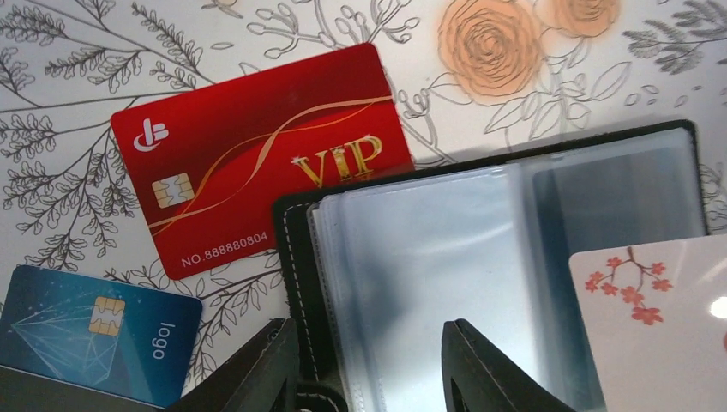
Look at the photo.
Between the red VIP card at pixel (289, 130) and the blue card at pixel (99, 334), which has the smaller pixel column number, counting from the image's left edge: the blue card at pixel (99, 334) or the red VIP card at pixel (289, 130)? The blue card
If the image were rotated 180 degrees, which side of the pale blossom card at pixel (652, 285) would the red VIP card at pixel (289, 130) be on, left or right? Right
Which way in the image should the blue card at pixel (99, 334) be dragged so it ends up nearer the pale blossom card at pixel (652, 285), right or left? Right
